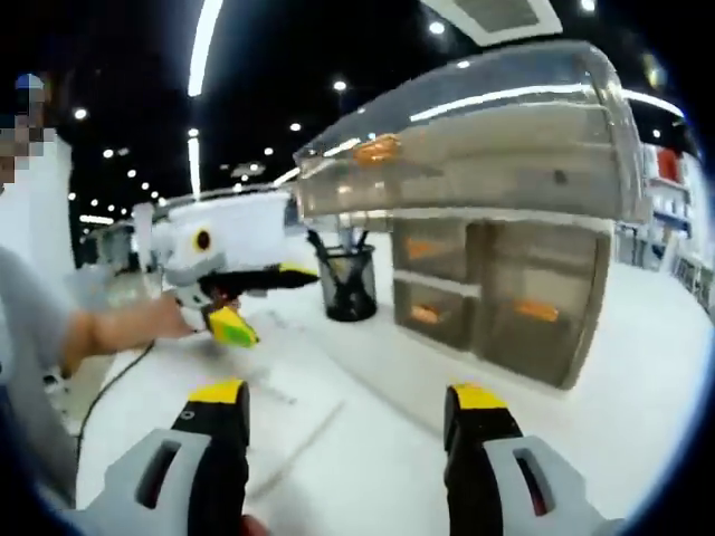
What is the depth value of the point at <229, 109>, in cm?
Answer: The point at <229, 109> sits 249.5 cm from the camera.
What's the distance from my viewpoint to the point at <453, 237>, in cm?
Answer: Looking through the camera, the point at <453, 237> is about 19.9 cm away.
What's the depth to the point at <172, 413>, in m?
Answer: From the lens, the point at <172, 413> is about 0.149 m away.
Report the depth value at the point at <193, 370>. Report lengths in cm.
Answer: The point at <193, 370> sits 22.2 cm from the camera.
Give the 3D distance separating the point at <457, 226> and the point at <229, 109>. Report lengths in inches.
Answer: The real-world distance between the point at <457, 226> and the point at <229, 109> is approximately 150.3 in.
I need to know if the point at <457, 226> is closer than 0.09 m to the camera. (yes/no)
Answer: no
